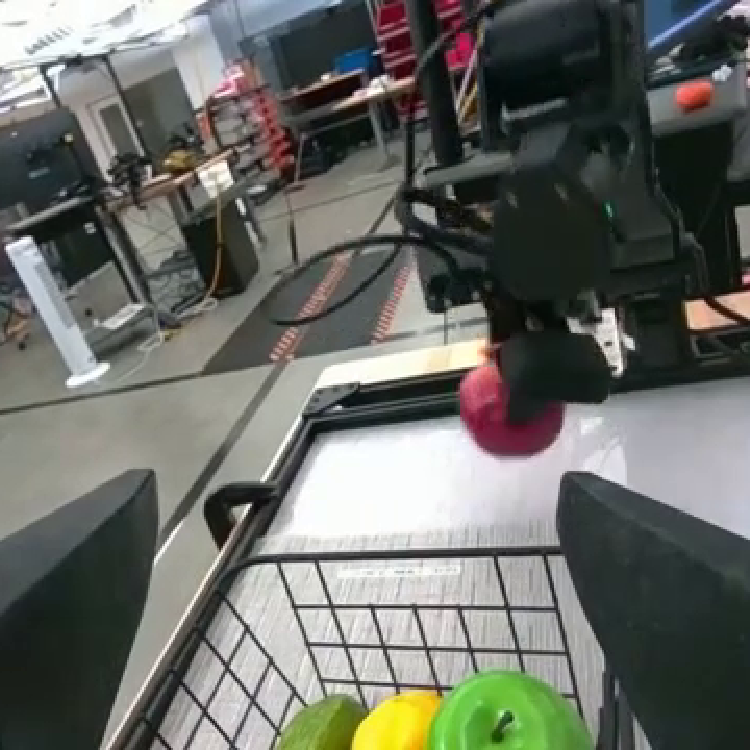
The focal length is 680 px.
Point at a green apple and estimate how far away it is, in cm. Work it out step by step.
Position in the image: (505, 711)
Edge pixels: (440, 710), (573, 710)
Apparent size = 573 - 440 = 133 px
Real size ≈ 6.1 cm
Depth = focal length × real size / apparent size = 680 × 6.1 / 133 = 31.2 cm
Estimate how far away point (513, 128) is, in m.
0.37
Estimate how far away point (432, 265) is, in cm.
42.8
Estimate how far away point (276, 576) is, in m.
0.57
